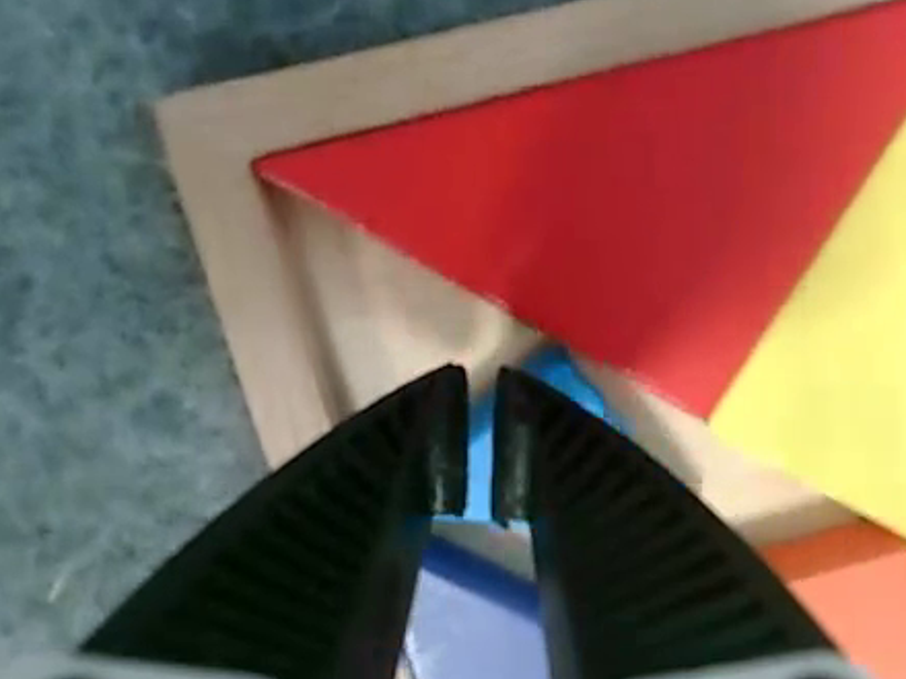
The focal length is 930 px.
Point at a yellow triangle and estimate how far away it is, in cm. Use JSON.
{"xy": [896, 389], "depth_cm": 12.9}
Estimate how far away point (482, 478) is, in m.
0.130
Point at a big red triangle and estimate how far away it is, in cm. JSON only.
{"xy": [639, 208], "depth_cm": 12.1}
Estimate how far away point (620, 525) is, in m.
0.096
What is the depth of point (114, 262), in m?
0.126
